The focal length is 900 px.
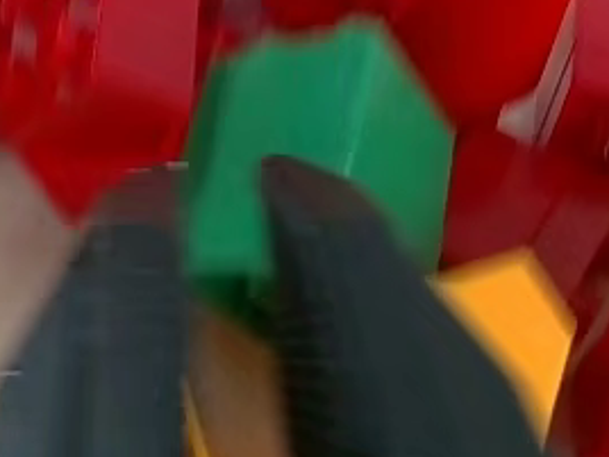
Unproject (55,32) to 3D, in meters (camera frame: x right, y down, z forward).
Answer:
(-0.042, -0.033, 0.146)

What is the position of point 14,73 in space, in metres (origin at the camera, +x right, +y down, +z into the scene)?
(-0.049, -0.026, 0.147)

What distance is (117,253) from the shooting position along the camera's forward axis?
72 millimetres

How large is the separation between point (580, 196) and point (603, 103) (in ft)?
0.054

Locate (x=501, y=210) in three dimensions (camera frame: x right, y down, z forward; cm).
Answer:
(3.3, -0.3, 15.7)

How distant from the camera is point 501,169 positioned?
0.534ft

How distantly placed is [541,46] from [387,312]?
0.347 ft

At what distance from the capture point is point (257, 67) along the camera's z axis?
0.135 metres

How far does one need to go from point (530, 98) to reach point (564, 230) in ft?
0.106

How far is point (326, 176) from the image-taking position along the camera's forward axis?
0.308ft

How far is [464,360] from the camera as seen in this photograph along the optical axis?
0.070 m

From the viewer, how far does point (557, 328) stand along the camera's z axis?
0.127 metres

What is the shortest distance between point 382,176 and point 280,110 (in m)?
0.017

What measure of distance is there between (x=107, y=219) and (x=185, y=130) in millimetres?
67

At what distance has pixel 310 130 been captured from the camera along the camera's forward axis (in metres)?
0.125

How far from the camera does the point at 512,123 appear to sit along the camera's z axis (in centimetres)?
17.8

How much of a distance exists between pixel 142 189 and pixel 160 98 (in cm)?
5.7

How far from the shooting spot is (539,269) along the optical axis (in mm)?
151
